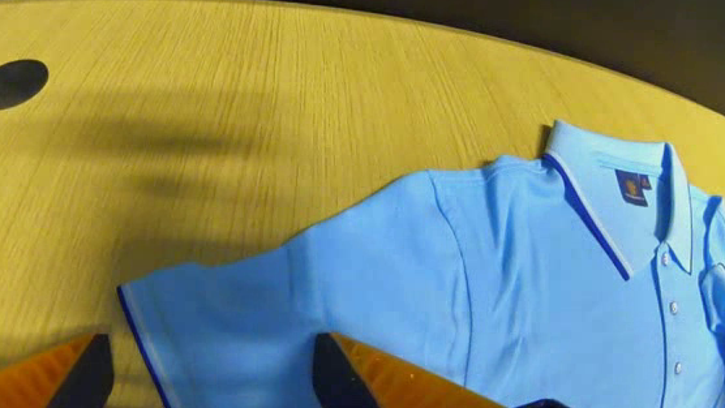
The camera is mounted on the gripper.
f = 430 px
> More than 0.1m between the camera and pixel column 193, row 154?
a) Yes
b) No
a
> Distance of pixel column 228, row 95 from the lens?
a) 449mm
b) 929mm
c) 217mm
c
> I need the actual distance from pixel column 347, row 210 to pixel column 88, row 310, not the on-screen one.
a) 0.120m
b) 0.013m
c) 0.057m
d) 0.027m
a
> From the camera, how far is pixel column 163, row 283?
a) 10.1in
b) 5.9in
b
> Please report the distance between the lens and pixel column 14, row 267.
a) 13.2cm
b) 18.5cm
a
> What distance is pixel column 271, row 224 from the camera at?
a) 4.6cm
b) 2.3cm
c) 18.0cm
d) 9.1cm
c
